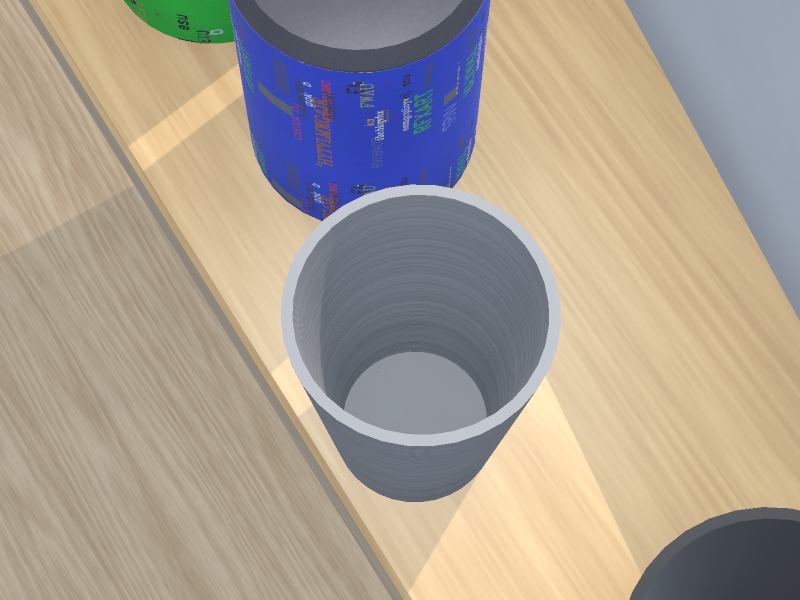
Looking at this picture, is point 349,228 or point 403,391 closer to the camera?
point 349,228

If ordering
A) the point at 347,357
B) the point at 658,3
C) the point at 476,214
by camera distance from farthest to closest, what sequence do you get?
the point at 658,3 → the point at 347,357 → the point at 476,214

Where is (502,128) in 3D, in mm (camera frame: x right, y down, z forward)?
(34, -57, 553)

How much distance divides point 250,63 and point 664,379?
163mm

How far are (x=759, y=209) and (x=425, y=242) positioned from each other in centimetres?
12.6

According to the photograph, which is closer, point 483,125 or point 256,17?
point 256,17

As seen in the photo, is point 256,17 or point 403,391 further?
point 403,391

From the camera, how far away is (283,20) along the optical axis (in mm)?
441

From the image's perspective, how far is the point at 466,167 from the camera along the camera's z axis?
547 millimetres

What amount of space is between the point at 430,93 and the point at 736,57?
0.100 m

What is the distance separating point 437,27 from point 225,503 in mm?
1080

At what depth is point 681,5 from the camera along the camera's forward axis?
52.4 cm

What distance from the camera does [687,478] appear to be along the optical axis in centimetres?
51.0

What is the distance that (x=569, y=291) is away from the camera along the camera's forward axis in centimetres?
53.2

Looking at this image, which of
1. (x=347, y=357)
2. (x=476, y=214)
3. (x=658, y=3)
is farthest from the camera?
(x=658, y=3)

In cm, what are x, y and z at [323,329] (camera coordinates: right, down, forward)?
(-2.1, 0.8, 46.6)

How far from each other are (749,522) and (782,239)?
121 mm

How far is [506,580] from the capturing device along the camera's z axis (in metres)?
0.498

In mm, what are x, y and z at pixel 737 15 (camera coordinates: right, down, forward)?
(98, -83, 486)

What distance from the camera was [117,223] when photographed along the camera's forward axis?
1.576 m

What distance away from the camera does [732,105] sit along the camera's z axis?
0.515m

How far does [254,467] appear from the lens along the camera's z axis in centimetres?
149.0

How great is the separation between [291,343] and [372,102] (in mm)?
76
